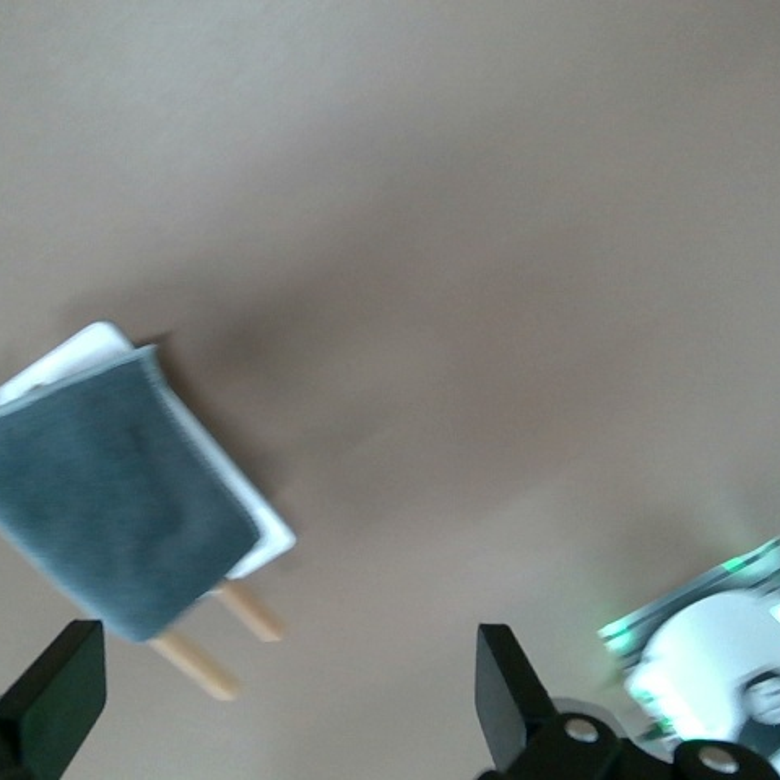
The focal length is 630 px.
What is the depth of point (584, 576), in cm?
60.5
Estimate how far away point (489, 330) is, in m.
0.48
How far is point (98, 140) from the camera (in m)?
0.39
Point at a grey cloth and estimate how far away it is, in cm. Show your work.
Position in the image: (82, 470)
Opposite edges: (32, 391), (165, 624)
Size in the image = √((165 − 32)² + (624 − 391)²) = 268 px
Actual size ≈ 16.1 cm
Depth = focal length × actual size ÷ size in the image = 630 × 16.1 ÷ 268 = 37.8 cm
